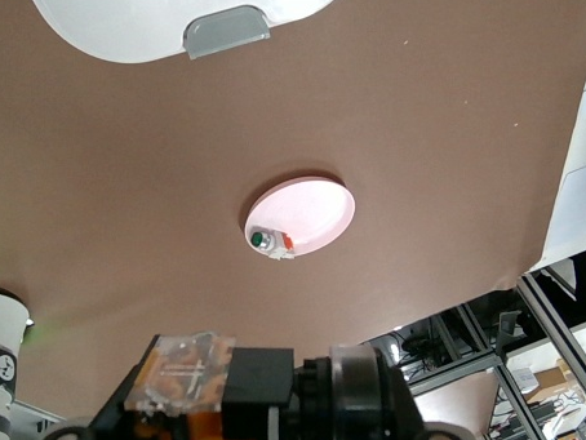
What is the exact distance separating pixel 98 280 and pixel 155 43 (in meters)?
0.534

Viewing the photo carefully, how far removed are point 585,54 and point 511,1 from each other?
18.8 cm

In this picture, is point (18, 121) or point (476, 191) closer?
point (18, 121)

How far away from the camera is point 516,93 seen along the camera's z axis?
73.7cm

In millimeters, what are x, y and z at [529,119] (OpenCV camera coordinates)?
(379, -161, 791)

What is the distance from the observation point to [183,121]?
61.2 cm

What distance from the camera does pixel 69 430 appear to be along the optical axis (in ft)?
0.378

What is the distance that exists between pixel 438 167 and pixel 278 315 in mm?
459

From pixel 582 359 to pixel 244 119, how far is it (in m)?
1.030

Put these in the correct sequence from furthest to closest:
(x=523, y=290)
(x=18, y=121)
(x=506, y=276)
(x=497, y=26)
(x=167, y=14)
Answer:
(x=523, y=290), (x=506, y=276), (x=497, y=26), (x=18, y=121), (x=167, y=14)

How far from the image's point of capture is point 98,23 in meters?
0.347

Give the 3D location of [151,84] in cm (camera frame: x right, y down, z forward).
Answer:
(-15.9, -15.2, 56.0)

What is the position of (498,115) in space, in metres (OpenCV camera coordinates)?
(0.317, -0.161, 0.762)

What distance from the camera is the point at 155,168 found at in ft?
2.154

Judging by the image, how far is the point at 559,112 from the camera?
0.798m

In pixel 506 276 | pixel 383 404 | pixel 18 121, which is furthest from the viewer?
pixel 506 276

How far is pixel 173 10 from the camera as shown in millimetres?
352

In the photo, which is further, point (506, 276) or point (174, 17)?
point (506, 276)

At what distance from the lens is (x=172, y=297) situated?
895 mm

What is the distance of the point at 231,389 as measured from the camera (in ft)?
0.393

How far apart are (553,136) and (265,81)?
535mm

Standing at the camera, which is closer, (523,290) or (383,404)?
(383,404)

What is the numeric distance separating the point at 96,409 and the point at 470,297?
943mm
